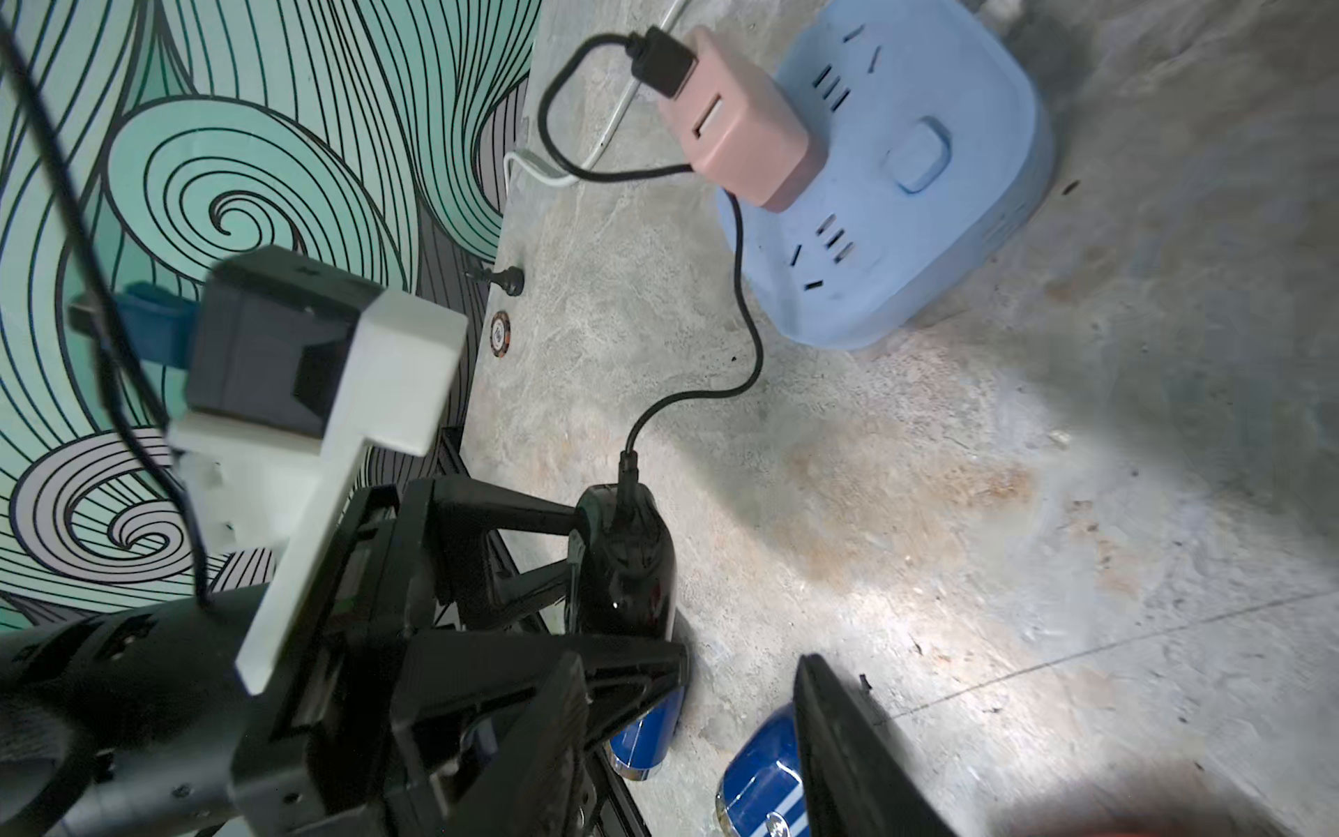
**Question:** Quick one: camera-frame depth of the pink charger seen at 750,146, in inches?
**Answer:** Approx. 5.6 in.

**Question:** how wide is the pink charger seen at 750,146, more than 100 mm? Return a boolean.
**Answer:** False

